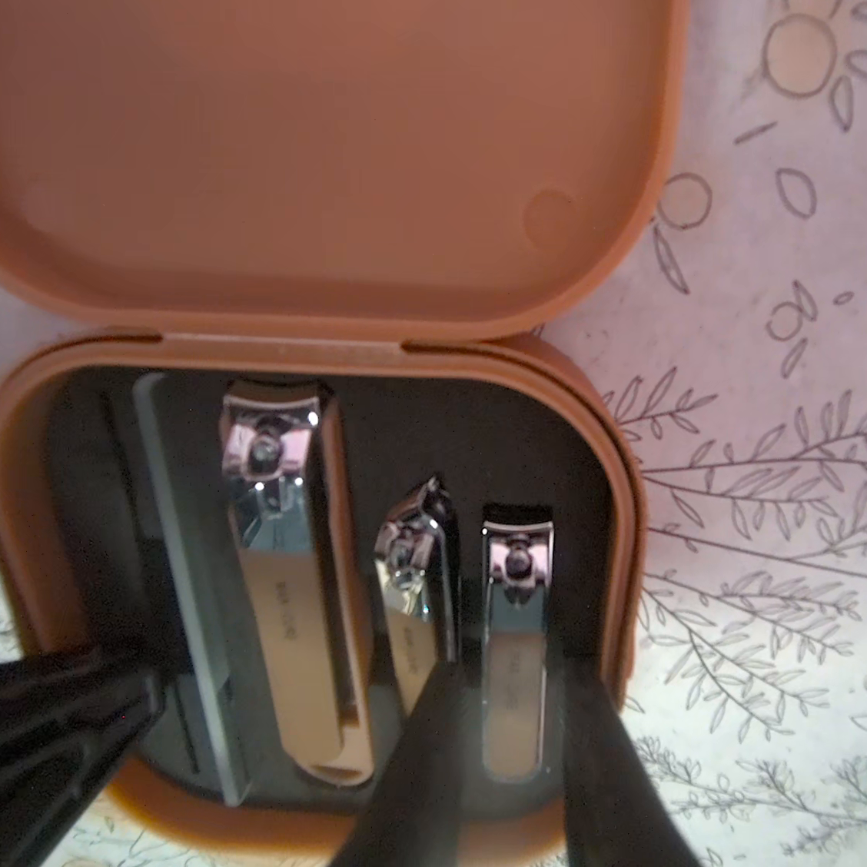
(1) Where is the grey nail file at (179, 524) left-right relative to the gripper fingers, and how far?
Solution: Roughly 2.3 inches left.
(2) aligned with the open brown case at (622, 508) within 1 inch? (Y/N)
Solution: N
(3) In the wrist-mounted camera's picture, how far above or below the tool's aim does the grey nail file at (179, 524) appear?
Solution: Jog 1.1 inches up.
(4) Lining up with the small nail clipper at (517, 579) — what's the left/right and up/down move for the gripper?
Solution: Shift 0.0 inches right and 0.9 inches up.
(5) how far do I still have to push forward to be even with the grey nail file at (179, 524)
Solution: Roughly 0.4 inches.
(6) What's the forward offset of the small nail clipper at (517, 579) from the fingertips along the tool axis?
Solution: I'd say 0.2 inches.
